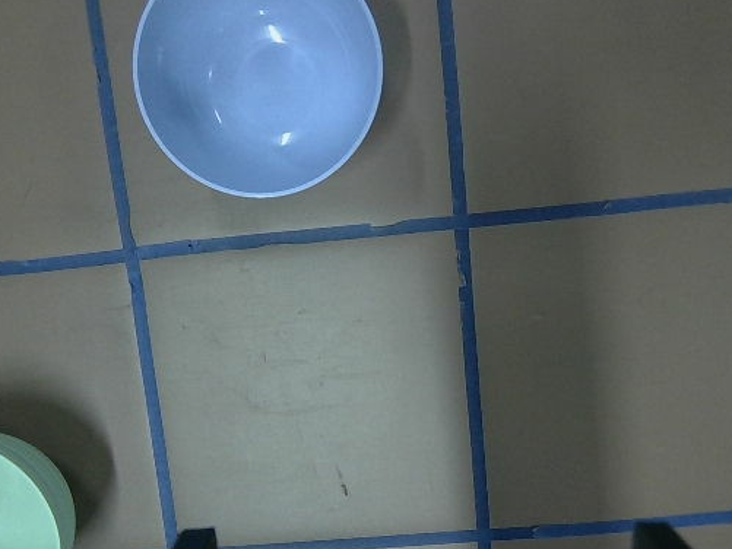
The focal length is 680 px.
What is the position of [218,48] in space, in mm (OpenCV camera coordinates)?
(-98, -150, 460)

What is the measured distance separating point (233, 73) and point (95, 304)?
19.9 cm

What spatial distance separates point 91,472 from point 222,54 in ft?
1.091

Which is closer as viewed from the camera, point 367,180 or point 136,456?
point 367,180

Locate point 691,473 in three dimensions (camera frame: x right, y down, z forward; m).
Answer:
(0.247, 0.151, 0.509)

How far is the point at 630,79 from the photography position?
0.460 meters

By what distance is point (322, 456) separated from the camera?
0.519 metres

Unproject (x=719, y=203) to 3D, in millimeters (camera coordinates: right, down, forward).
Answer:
(244, -49, 469)

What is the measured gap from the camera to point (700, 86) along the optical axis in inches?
17.85

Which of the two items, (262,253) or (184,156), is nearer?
(184,156)

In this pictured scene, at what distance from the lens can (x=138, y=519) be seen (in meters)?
0.536

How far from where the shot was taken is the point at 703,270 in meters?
0.478

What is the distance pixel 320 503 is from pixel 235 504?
0.067 m

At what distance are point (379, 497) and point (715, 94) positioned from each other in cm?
37.3

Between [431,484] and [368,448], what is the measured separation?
55 millimetres

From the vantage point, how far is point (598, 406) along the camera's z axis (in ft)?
1.644

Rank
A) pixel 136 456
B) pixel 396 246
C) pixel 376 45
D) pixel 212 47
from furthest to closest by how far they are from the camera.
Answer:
pixel 136 456 > pixel 396 246 > pixel 212 47 > pixel 376 45

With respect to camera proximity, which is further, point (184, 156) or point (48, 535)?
point (48, 535)

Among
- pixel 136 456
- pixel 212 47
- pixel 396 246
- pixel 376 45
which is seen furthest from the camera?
pixel 136 456

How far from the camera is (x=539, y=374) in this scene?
499mm

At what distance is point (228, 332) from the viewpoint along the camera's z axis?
1.671 feet

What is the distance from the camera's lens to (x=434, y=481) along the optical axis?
1.695ft

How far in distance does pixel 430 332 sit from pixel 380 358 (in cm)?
4.2
